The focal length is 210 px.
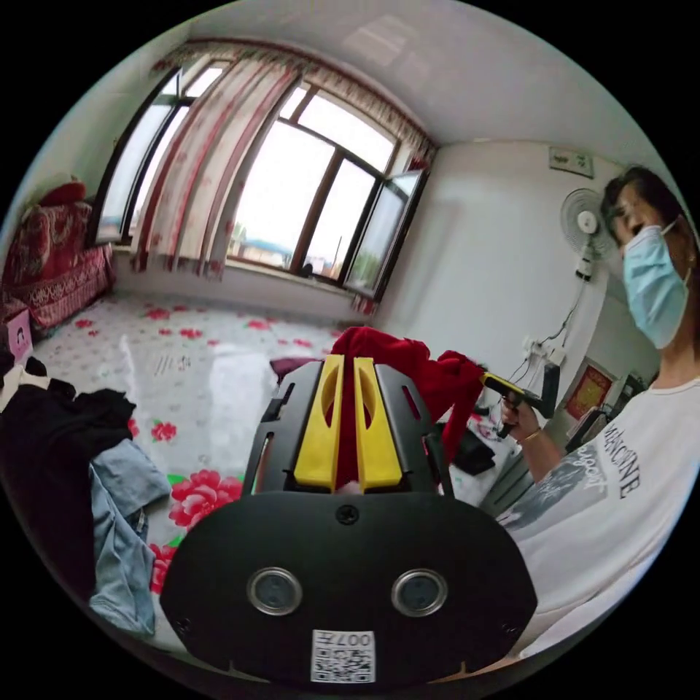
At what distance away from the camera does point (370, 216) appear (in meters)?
2.117

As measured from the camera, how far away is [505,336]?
1.383 meters

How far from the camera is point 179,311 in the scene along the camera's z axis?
3.975 feet

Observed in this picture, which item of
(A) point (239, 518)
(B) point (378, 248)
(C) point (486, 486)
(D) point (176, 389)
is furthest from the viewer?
(B) point (378, 248)

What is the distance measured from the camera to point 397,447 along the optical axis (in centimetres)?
7.1

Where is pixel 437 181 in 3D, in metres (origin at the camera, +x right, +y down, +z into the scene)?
(0.909, -1.882, 1.624)

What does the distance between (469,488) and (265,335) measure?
1.586 meters

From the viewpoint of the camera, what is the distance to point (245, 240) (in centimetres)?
163.9

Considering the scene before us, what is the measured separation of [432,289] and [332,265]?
1.159m

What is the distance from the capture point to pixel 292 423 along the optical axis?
7.7cm

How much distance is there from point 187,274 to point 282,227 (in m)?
1.026

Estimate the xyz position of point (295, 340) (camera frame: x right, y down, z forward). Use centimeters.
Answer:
(-45.2, -12.0, 155.1)

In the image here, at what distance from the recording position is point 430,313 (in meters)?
1.902

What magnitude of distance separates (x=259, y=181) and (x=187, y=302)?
4.308 ft

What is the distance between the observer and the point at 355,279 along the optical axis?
2304 millimetres

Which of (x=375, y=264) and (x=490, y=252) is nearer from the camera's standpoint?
(x=490, y=252)

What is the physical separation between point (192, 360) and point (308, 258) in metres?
1.686

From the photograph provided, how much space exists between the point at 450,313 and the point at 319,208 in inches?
68.09

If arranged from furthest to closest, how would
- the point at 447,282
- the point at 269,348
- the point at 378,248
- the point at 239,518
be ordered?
the point at 378,248, the point at 447,282, the point at 269,348, the point at 239,518

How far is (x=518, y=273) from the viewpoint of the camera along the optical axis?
1249 millimetres

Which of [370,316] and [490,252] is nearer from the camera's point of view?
[490,252]

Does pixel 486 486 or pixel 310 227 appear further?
pixel 310 227

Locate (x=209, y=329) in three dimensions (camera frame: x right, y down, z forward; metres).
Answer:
(-0.982, -0.179, 1.190)
